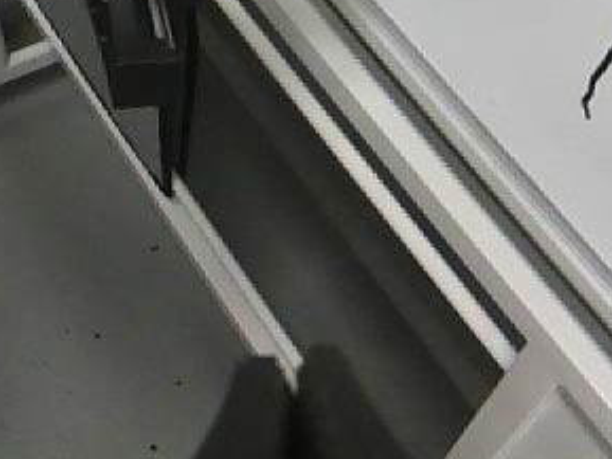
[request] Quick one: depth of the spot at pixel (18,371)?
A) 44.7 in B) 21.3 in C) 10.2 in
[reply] A
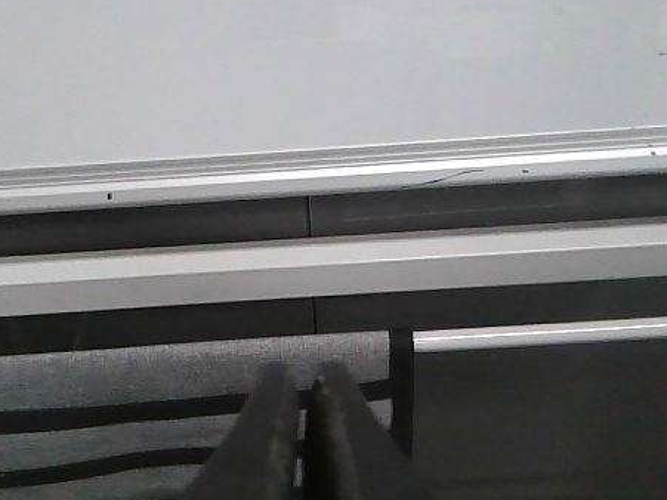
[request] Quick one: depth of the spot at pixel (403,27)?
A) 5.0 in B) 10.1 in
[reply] B
